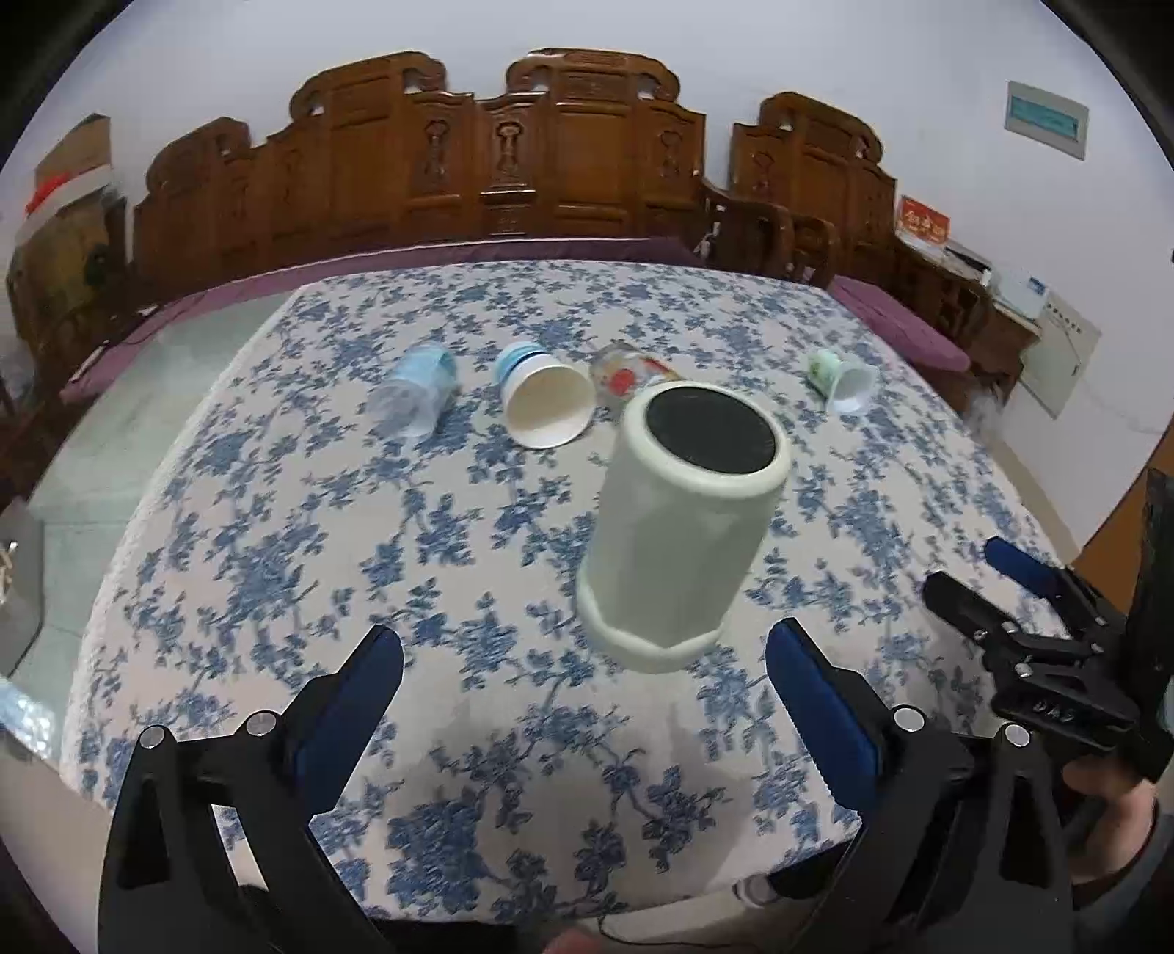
| the cream tumbler cup located at (x=698, y=465) depth | 15.2 centimetres |
| depth of the small white-green cup located at (x=845, y=382) | 41.1 centimetres |
| width of the cream tumbler cup located at (x=698, y=465) | 6.9 centimetres |
| viewer distance to the white paper cup located at (x=548, y=398) | 33.4 centimetres |
